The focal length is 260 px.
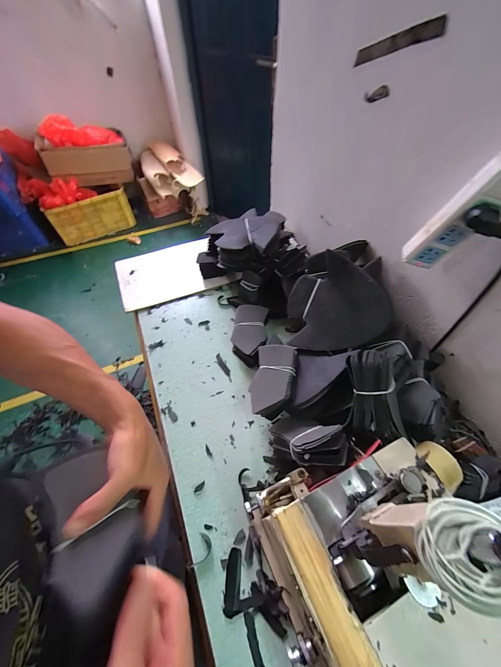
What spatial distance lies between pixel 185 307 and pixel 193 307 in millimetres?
21

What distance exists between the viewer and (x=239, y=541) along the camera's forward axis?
40.9 centimetres

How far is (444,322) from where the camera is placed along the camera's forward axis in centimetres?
48.6

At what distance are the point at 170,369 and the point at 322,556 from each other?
16.77 inches

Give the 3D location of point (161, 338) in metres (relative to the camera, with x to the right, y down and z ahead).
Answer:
(-0.215, 0.011, 0.628)

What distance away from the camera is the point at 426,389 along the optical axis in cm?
44.0

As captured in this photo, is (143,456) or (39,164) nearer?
(143,456)

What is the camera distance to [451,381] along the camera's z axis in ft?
1.638

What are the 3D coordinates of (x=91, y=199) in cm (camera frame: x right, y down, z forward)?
(-107.9, -90.9, 176.2)

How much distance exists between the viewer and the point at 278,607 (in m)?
0.364

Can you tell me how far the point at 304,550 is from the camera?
0.981ft

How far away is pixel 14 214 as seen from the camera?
169.1 centimetres

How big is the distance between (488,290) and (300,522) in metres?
0.425

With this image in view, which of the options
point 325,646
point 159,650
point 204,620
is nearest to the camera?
point 159,650

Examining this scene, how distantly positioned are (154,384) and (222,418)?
0.167m

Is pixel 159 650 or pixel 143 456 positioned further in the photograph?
pixel 143 456

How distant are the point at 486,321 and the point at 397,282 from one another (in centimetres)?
17.7

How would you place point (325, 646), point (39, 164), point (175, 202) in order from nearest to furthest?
point (325, 646), point (39, 164), point (175, 202)

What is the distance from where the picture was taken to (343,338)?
0.497 m

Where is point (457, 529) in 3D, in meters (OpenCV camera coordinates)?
(0.132, 0.125, 0.165)

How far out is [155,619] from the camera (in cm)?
21.6

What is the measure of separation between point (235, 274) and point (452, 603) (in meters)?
0.690
